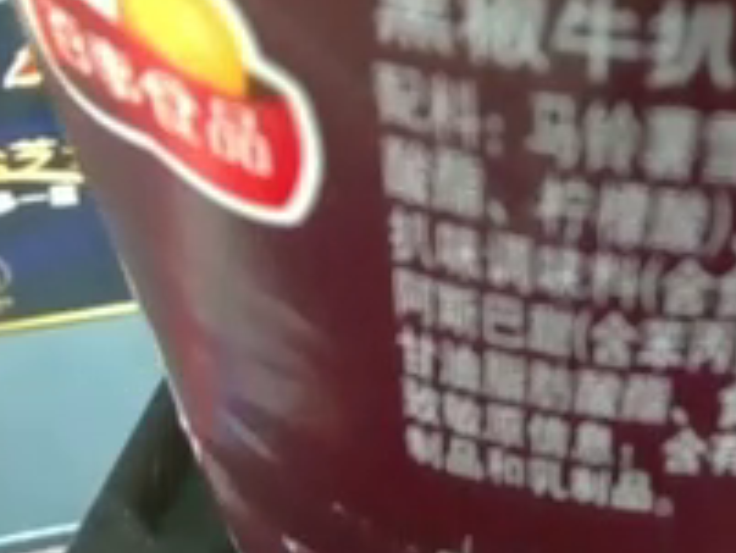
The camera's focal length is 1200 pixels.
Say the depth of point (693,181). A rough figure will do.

Maybe 4 cm.

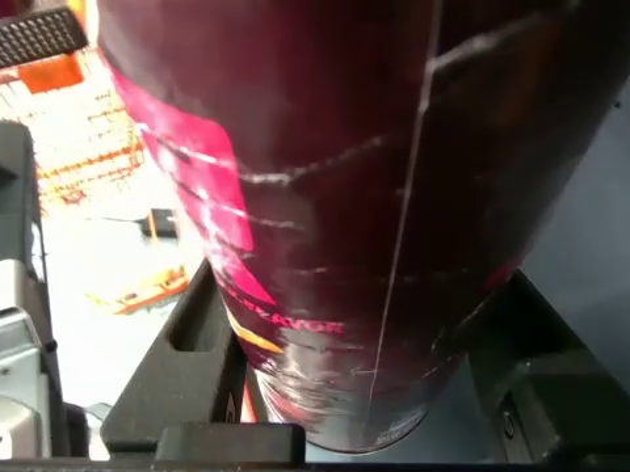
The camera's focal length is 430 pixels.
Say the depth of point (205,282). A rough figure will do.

Maybe 10 cm.

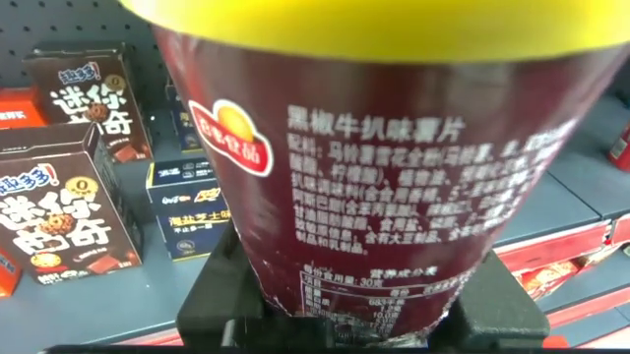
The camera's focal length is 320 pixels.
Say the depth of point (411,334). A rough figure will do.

Maybe 8 cm.

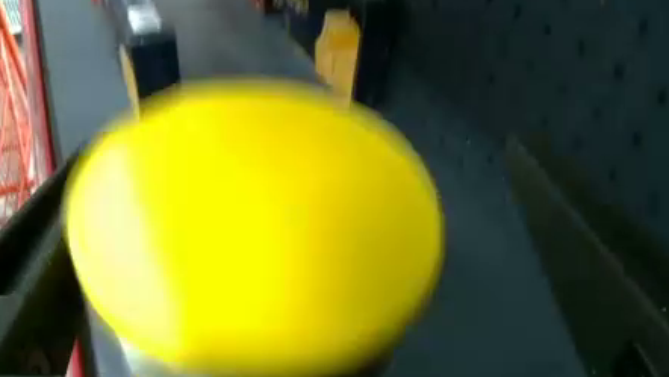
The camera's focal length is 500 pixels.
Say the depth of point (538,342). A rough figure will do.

Maybe 34 cm.

